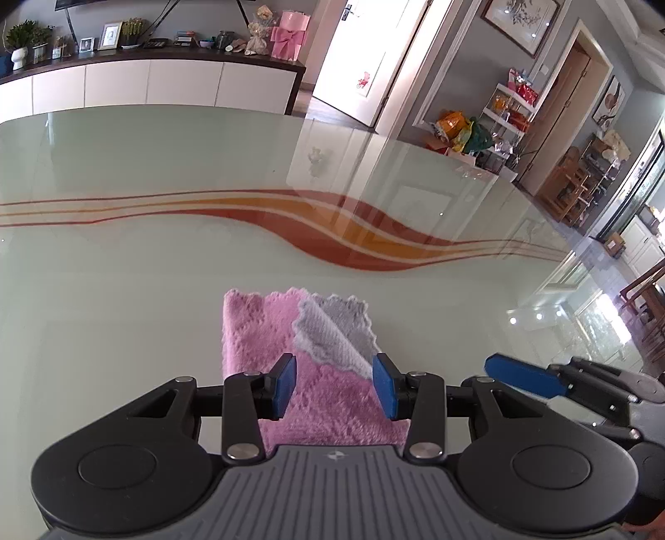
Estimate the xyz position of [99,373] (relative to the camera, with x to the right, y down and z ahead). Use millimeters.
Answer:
(-138, 49, 142)

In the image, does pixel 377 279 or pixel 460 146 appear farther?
pixel 460 146

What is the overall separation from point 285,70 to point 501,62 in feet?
5.601

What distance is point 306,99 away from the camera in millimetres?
2402

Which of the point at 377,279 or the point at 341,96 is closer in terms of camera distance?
the point at 377,279

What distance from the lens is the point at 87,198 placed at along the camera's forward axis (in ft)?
0.739

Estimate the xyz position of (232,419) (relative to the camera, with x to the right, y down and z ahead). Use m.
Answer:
(-0.025, 0.032, 0.071)

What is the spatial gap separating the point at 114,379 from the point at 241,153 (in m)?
0.314

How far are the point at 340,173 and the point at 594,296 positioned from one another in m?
0.580

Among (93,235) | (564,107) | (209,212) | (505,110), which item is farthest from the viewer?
(564,107)

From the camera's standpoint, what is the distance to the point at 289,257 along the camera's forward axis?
25.9 centimetres

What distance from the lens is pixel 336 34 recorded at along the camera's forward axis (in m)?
2.064

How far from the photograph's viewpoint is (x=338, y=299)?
0.637ft

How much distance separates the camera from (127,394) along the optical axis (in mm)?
142

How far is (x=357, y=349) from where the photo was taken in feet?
0.590

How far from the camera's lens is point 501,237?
457 millimetres

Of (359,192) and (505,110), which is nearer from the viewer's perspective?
(359,192)

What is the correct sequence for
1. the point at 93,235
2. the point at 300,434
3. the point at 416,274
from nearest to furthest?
the point at 300,434
the point at 93,235
the point at 416,274

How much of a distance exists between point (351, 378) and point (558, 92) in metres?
4.049

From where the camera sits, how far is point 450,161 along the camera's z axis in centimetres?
65.8

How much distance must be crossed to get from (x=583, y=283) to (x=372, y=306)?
1.847 feet

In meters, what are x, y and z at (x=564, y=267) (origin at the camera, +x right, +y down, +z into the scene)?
(0.478, -0.048, 0.511)

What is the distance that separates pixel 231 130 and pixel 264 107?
1.244 meters
